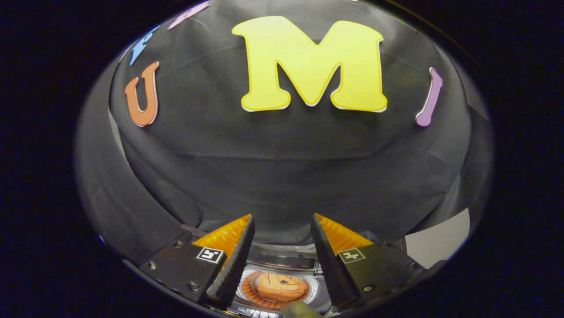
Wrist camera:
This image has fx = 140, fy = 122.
Could you estimate how far the black cloth wall seen at (282, 177) is from the camera? -> ~500 millimetres.
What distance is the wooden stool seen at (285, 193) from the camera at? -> Not visible.
Let me know whether the spot at (243, 125) is farther from the camera than 200 millimetres. -> Yes.
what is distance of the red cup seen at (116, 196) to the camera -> No red cup visible.
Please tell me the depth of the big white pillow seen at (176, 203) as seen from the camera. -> Not in view.
